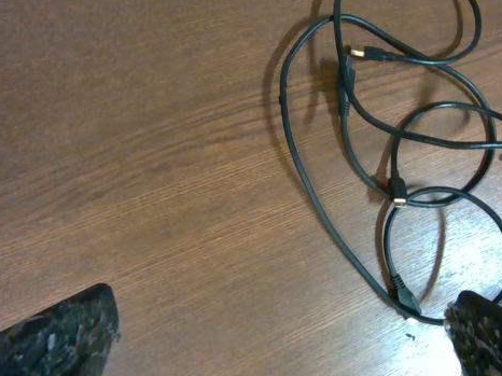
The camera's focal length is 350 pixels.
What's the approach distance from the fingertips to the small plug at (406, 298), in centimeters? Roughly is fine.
around 16 centimeters
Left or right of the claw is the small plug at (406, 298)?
right
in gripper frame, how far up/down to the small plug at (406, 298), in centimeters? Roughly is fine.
down 16 centimeters
